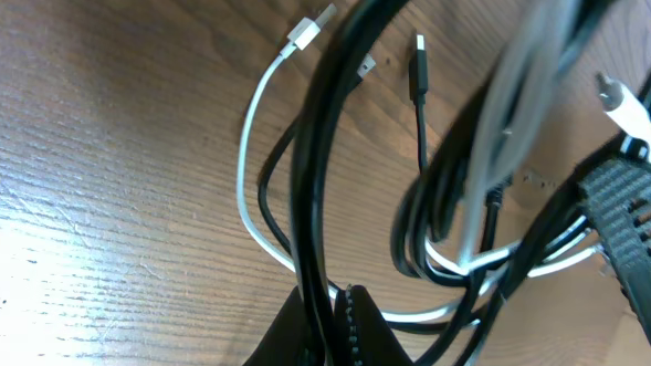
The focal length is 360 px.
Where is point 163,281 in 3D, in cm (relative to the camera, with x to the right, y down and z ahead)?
(-7.9, 4.8, 17.5)

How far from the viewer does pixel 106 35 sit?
5.50 inches

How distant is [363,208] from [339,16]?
0.384 feet

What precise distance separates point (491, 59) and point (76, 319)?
30.8 cm

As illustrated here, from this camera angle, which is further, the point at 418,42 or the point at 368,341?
the point at 418,42

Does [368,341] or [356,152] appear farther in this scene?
[356,152]

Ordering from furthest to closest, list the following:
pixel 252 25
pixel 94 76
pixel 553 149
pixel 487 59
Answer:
1. pixel 553 149
2. pixel 487 59
3. pixel 252 25
4. pixel 94 76

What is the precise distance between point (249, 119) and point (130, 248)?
81mm

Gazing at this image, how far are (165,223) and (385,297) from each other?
6.73 inches

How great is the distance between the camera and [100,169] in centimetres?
14.9

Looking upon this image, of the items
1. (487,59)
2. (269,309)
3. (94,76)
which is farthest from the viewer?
(487,59)

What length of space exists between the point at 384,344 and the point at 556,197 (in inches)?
3.80

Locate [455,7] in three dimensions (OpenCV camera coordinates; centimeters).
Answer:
(8.9, -12.0, 24.1)

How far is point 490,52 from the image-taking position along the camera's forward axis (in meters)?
0.273

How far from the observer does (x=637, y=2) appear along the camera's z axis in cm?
40.1

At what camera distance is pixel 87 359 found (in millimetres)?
164

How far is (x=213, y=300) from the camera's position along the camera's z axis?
0.631 feet

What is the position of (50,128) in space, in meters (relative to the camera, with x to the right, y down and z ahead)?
(-0.105, -0.021, 0.137)

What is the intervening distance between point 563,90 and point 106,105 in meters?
0.390

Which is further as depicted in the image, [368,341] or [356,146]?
[356,146]

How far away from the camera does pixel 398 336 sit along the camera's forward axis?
0.958ft

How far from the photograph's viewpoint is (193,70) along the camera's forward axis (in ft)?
0.525

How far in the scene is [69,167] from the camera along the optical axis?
0.143 meters
